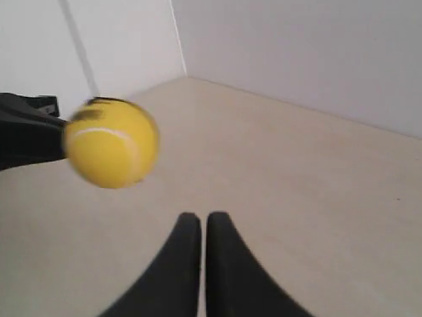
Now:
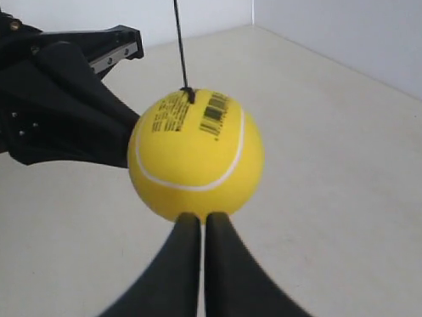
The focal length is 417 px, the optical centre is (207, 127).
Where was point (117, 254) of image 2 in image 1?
[92, 294]
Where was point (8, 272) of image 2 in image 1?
out of view
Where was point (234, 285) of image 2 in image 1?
on the gripper
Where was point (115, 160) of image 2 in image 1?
moved
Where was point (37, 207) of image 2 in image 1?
[10, 270]
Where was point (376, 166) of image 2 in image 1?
[307, 178]
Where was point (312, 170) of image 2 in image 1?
[255, 191]
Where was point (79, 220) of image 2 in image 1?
[52, 273]
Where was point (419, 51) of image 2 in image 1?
[328, 79]
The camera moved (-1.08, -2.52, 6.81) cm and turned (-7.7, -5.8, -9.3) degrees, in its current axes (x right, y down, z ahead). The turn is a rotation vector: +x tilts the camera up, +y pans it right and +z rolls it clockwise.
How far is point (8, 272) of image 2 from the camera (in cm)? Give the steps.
In image 1: out of view, so can't triangulate
Depth ≈ 38.2 cm
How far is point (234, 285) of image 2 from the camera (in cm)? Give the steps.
In image 1: it moves with the camera, so can't triangulate
Depth ≈ 7.9 cm
